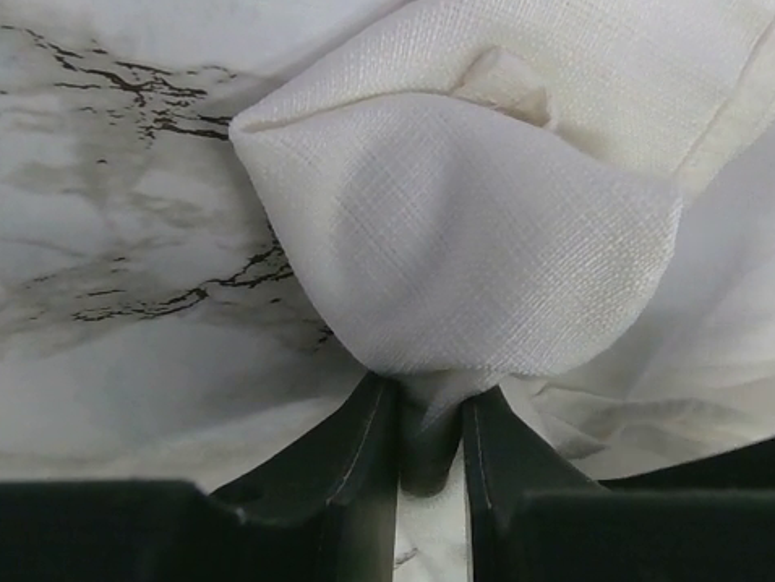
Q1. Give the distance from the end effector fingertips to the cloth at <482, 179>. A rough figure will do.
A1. approximately 5cm

